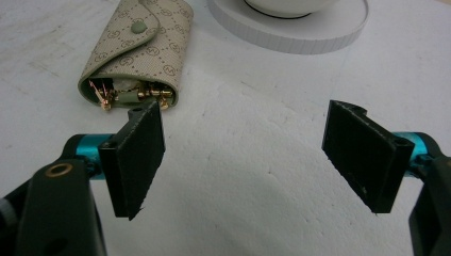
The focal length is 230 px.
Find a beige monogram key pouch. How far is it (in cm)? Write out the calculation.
Location: (132, 72)
Endpoints: (96, 46), (182, 61)
Size in pixels = √((182 − 96)² + (61 − 46)²) = 87 px
Physical size ≈ 5.6 cm
Distance from the camera = focal length × physical size / size in pixels = 230 × 5.6 / 87 = 14.8 cm
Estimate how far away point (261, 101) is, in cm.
17.0
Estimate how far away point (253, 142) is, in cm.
15.0
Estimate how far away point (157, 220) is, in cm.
11.9
